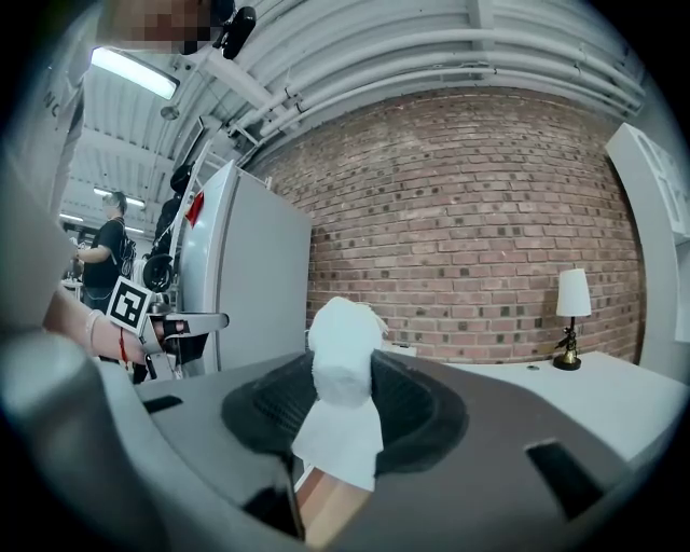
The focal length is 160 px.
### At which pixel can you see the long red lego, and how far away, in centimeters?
can't see any long red lego

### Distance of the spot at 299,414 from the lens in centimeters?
8.1

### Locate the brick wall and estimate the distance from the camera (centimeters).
463,205, 63.3 cm

